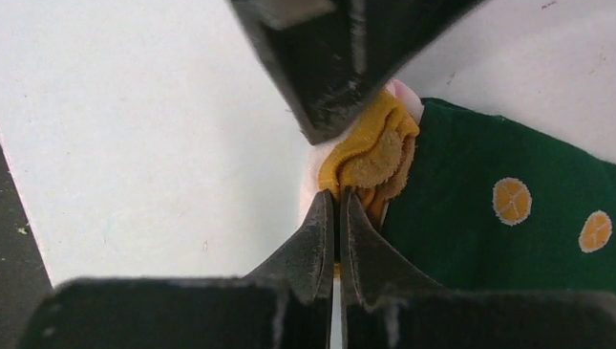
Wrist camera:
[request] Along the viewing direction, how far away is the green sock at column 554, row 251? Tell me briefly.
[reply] It's roughly 17 centimeters from the lens.
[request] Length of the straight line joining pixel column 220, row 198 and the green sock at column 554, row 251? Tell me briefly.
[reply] 14 centimeters
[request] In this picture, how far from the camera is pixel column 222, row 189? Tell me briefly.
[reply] 16 centimeters from the camera.
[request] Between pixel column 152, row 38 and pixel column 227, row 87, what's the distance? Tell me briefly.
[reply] About 3 centimeters.
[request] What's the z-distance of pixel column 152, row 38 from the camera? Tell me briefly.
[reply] Roughly 15 centimeters.
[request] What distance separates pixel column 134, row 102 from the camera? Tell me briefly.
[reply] It's 15 centimeters away.
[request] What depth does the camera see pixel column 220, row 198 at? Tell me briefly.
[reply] Roughly 16 centimeters from the viewpoint.
